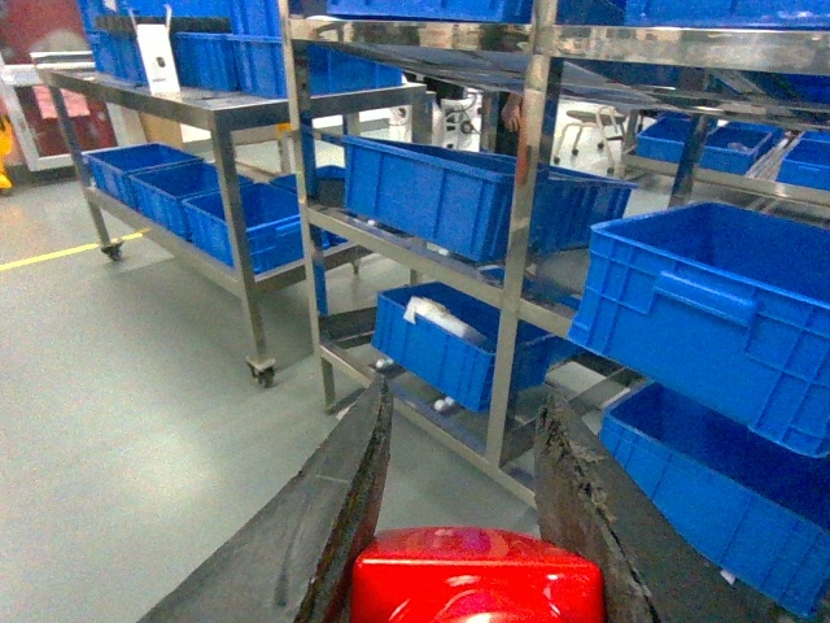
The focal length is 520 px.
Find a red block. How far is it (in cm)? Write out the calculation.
Position in the image: (477, 578)
Endpoints: (352, 574), (601, 574)
Apparent size = 601 - 352 = 249 px
Physical size ≈ 3.3 cm
Distance = focal length * physical size / apparent size = 520 * 3.3 / 249 = 6.9 cm
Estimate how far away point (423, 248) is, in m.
1.071
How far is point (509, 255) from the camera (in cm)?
87.4
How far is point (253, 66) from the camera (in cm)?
159.9
